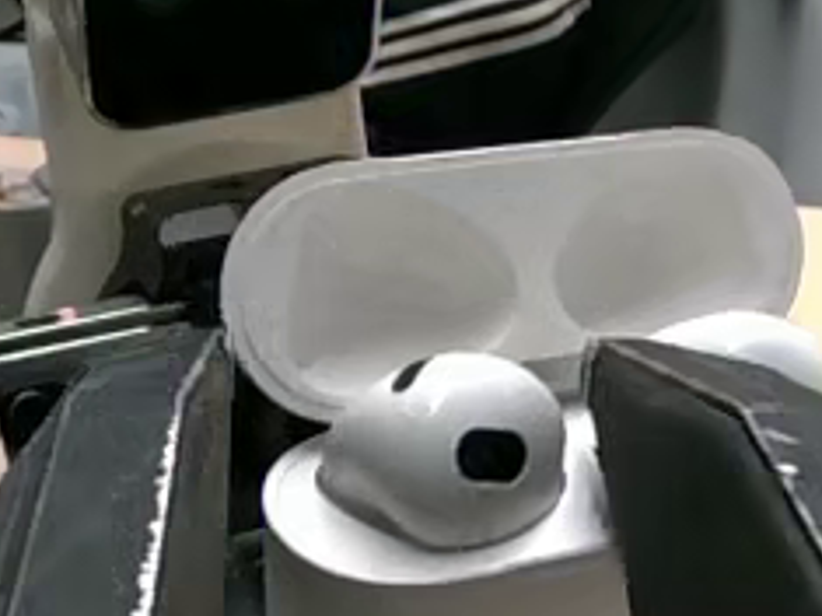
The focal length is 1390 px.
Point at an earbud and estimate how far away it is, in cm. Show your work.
Position in the image: (442, 460)
Opposite edges: (442, 355), (442, 547)
Span in pixels = 547 - 355 = 192 px
Actual span: about 1.5 cm
Distance from the camera = focal length * actual span / span in pixels = 1390 * 1.5 / 192 = 10.9 cm
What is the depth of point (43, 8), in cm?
18.1
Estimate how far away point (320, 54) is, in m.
0.186
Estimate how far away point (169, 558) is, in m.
0.067
